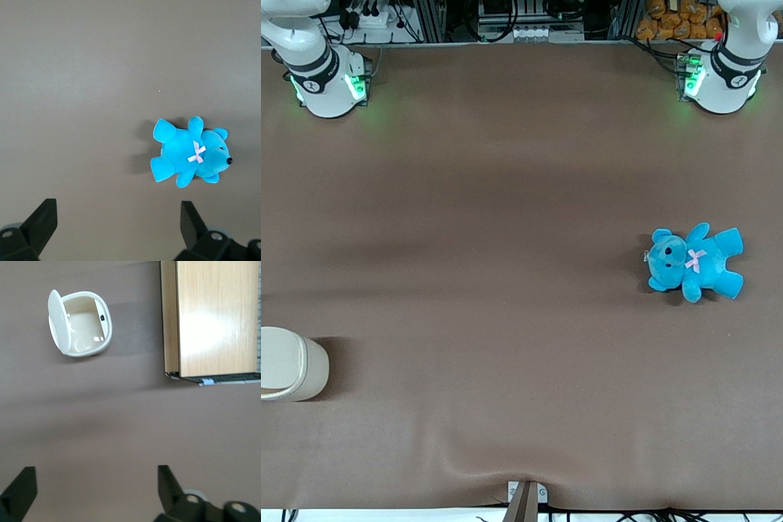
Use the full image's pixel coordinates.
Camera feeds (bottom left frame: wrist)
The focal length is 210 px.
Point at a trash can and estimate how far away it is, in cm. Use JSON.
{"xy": [80, 323], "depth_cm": 57.2}
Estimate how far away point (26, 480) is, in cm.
12.3
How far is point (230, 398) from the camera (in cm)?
58.5
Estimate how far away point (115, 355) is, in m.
0.58
